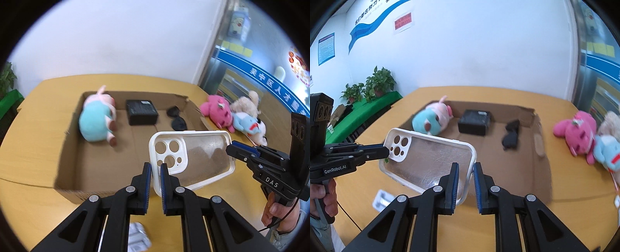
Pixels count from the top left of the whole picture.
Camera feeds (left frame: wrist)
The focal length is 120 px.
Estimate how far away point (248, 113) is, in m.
0.543
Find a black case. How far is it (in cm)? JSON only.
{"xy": [142, 111], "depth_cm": 39.4}
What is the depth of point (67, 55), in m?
0.514
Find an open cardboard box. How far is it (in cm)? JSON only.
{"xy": [120, 166], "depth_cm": 28.2}
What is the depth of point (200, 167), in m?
0.152
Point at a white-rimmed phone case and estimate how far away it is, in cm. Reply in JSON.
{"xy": [205, 155], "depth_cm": 16.0}
